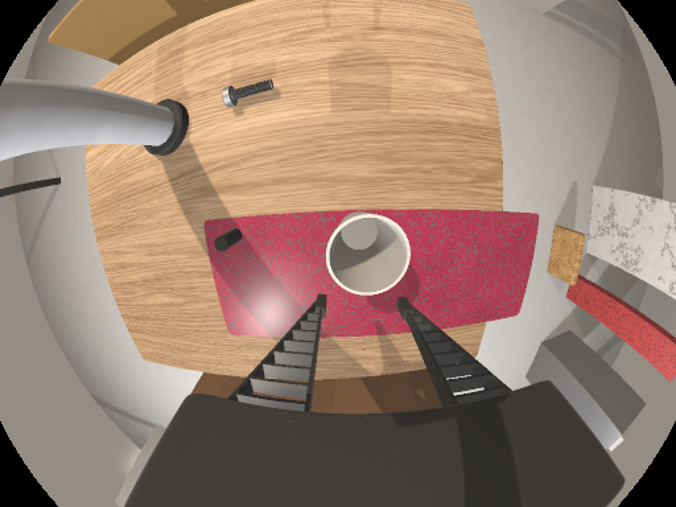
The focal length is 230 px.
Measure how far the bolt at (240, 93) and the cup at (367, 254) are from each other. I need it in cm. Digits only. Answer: 27.3
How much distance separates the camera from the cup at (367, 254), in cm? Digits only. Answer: 30.0
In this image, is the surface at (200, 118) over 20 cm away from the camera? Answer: yes
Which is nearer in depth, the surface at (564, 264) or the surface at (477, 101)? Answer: surface at (477, 101)
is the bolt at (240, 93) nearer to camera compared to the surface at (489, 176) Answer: yes
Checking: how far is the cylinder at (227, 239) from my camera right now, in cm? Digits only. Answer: 27.3
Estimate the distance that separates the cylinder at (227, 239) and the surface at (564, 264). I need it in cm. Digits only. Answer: 158.1
